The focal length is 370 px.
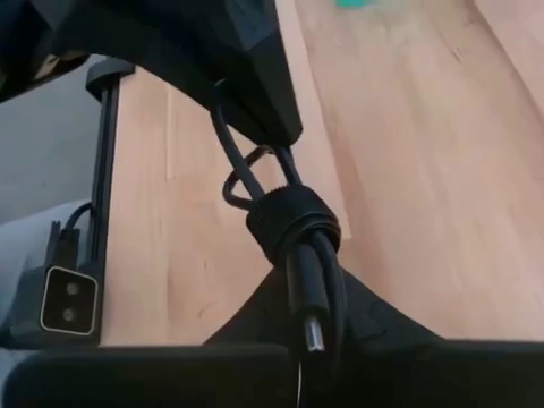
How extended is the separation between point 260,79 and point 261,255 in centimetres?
16.3

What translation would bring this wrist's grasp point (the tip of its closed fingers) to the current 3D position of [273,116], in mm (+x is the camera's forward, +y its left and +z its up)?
(13, 9, 48)

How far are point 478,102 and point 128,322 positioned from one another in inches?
11.65

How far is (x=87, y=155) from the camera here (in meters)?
1.512

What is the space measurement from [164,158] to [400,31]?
226mm

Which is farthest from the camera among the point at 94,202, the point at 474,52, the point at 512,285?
the point at 94,202

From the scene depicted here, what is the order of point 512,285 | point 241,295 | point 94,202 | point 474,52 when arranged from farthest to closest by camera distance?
point 94,202 → point 474,52 → point 241,295 → point 512,285

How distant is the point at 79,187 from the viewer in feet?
4.752

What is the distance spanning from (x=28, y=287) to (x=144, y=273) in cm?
7.5

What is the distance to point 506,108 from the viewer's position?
0.251 m

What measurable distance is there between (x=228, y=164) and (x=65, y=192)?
140.9 cm

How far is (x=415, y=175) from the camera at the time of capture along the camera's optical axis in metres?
0.250

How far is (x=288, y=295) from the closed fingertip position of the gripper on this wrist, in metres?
0.032

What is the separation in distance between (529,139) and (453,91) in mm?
61

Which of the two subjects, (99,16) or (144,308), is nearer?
(99,16)

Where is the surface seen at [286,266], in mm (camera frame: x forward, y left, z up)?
(81, -3, -14)

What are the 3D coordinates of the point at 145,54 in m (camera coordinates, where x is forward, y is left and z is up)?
(0.119, 0.041, 0.048)

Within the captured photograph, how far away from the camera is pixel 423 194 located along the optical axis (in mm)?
243

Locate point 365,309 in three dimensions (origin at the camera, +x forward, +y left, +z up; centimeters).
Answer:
(7.1, -1.8, -2.0)

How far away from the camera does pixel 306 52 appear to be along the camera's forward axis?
0.326m

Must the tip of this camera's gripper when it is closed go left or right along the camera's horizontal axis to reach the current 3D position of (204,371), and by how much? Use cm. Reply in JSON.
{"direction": "left", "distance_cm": 1.6}

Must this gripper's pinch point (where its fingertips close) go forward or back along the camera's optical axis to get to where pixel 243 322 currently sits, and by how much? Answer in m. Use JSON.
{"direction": "back", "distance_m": 0.044}

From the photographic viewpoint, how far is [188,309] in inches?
10.15

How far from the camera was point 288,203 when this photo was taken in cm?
8.4

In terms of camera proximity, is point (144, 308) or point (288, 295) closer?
point (288, 295)

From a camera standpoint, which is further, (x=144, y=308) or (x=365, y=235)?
(x=144, y=308)

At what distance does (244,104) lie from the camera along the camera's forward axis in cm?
12.4
